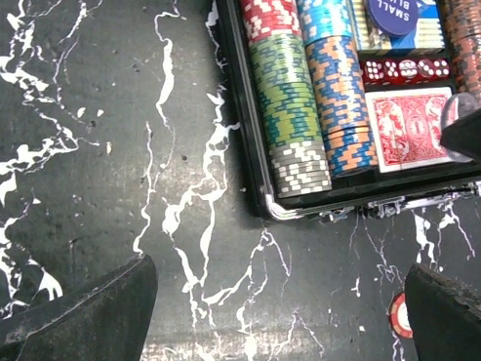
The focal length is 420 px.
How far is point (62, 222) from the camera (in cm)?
27.0
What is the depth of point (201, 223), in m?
0.304
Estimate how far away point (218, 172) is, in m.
0.311
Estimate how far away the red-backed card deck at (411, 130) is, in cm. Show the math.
Actual span ≈ 6.5 cm
Edges: (408, 90), (415, 167)
Span in pixels = √((415 − 408)² + (167 − 90)²) = 77 px
Distance from the camera = focal length × actual span / span in pixels = 420 × 6.5 / 77 = 35.5 cm
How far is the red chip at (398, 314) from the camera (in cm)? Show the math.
Actual span ≈ 3.5 cm
Edges: (395, 298), (403, 337)
Span in pixels = √((403 − 395)² + (337 − 298)²) = 40 px
Distance from the camera = focal length × actual span / span in pixels = 420 × 3.5 / 40 = 36.8 cm
